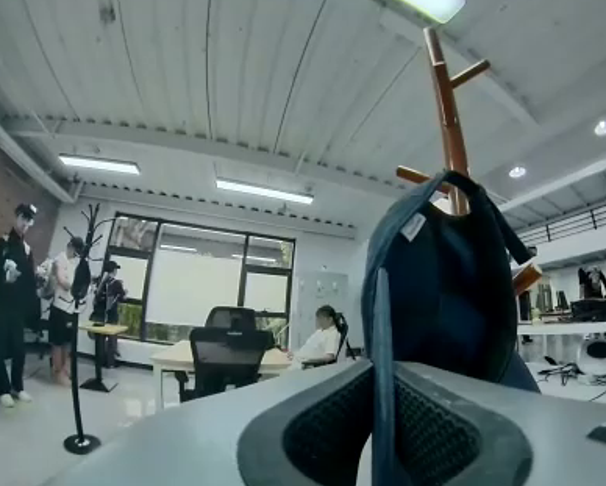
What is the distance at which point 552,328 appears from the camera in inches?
30.73

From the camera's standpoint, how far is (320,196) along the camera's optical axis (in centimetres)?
362.5

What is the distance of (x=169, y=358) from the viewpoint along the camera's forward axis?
1.531 meters

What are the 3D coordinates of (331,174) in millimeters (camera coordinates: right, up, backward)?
(332, 852, -2852)

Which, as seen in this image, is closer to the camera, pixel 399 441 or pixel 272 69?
pixel 399 441

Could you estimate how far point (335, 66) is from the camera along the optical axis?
60.83 inches

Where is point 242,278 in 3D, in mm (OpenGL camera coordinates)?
(-1099, -640, -4359)

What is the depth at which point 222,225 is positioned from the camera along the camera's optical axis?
4.416m

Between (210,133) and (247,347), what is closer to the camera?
(247,347)

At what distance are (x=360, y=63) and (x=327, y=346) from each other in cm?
254.5

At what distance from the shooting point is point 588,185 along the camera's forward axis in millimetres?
712

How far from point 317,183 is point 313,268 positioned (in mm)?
1609

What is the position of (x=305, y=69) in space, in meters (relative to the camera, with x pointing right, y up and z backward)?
(-0.050, 1.328, -1.619)

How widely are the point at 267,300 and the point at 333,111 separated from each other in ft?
11.265

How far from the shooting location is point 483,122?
5.348 feet

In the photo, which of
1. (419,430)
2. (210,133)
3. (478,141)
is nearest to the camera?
(419,430)

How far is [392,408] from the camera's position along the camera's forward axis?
82mm

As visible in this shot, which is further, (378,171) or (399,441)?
(378,171)

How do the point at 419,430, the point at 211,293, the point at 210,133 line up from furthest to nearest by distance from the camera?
the point at 211,293 → the point at 210,133 → the point at 419,430

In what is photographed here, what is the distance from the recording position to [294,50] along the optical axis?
1.476 metres

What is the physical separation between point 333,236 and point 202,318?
108.68 inches

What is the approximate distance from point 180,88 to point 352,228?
11.740ft

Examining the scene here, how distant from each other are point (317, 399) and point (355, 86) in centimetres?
212.2
